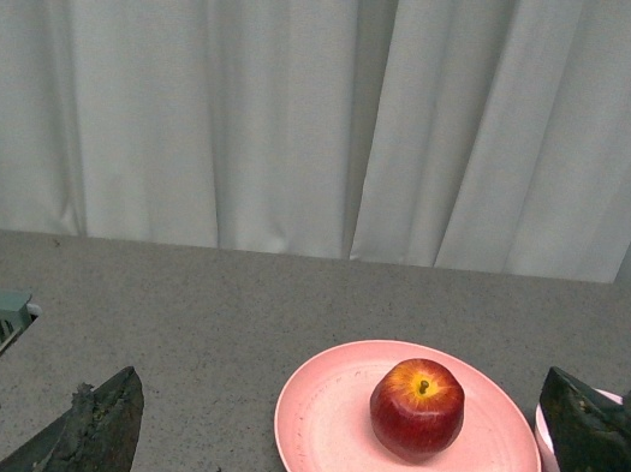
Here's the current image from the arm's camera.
Please work out how wide the apple is.
(A) 5.7 centimeters (B) 8.2 centimeters
Answer: (B)
